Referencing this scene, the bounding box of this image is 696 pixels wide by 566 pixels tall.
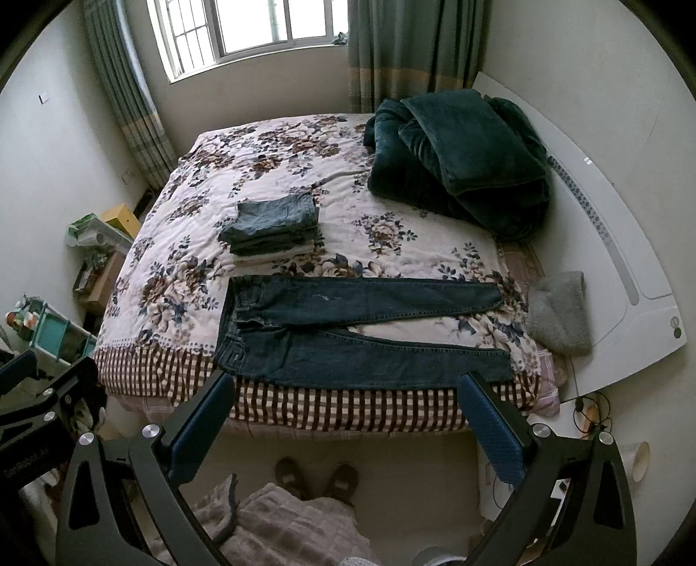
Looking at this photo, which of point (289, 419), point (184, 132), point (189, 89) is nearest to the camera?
point (289, 419)

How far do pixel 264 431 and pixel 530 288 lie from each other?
1014mm

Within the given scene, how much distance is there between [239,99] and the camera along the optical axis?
1.506 metres

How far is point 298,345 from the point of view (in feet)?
2.432

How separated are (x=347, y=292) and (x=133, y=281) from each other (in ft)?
3.021

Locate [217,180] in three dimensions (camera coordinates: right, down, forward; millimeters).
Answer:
(-655, -585, 1166)

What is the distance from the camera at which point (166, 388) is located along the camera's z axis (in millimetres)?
662

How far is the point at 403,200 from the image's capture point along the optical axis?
40.16 inches

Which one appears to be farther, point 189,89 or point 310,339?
point 189,89

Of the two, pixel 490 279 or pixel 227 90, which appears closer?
pixel 490 279

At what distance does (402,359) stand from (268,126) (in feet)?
5.246

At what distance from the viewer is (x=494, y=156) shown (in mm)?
731

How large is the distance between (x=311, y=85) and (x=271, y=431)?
2035mm

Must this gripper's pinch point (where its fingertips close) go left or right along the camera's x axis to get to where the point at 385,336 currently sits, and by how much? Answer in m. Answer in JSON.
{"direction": "right", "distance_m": 0.113}

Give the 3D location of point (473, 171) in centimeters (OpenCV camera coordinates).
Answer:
(42.9, -41.7, 75.8)

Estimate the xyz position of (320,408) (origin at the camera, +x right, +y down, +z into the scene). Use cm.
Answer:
(-6.6, 29.2, 65.1)

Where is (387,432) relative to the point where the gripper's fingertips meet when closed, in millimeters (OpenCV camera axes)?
(111, 331, 521)

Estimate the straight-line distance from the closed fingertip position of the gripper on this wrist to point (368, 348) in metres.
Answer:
0.623

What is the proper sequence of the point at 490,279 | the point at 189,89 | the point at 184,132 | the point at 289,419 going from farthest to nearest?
1. the point at 184,132
2. the point at 189,89
3. the point at 490,279
4. the point at 289,419

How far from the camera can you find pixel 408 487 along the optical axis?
901 mm

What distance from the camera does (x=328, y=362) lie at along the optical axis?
2.341 feet

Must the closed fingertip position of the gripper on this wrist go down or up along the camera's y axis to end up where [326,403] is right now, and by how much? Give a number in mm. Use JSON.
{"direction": "down", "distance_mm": 243}

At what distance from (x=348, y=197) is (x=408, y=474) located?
1.194 metres

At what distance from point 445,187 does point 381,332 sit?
56.8 cm

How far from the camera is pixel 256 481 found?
0.912 metres

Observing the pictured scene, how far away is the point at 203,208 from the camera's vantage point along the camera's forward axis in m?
1.063

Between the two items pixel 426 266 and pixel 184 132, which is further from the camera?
pixel 184 132
